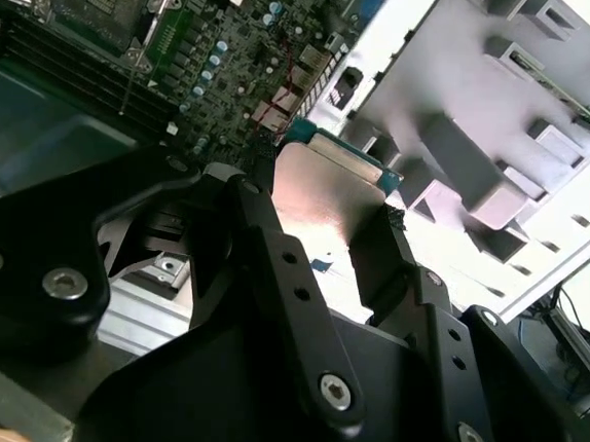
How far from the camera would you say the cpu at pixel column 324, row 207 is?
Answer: 148 mm.
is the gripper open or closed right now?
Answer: its fingers are closed around a flat metal-topped chip, held partly apart by it.
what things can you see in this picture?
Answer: a black gripper, a metal-topped chip, a green circuit board with lots of small components, and a light-coloured panel with raised blocks.
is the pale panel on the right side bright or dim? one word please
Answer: bright
